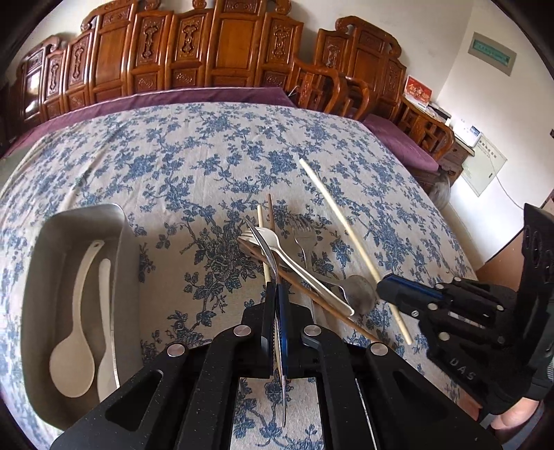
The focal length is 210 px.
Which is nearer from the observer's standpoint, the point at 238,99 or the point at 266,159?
the point at 266,159

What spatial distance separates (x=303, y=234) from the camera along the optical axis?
253 millimetres

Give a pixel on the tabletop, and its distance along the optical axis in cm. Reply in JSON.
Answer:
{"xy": [208, 156], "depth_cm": 30.9}

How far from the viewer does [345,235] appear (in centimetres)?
26.8

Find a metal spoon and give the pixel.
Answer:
(265, 249)

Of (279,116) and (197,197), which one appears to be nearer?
(197,197)

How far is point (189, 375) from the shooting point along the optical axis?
0.197 ft

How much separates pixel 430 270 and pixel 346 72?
1254mm

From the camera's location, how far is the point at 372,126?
0.855 m

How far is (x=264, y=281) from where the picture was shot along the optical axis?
20.8cm

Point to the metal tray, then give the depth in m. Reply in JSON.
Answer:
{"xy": [125, 249], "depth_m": 0.147}

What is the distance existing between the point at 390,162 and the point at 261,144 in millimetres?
324

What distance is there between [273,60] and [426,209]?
3.453 ft

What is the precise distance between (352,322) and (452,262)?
27.3cm

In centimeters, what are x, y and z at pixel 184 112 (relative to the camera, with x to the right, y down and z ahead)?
(-21.3, -28.6, 40.1)

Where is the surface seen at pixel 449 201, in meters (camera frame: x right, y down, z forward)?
(1.421, -0.278, 1.313)

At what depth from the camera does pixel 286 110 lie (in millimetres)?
497

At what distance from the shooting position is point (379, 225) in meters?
0.297

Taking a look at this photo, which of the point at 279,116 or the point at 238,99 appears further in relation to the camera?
the point at 238,99

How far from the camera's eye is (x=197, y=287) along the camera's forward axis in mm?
188
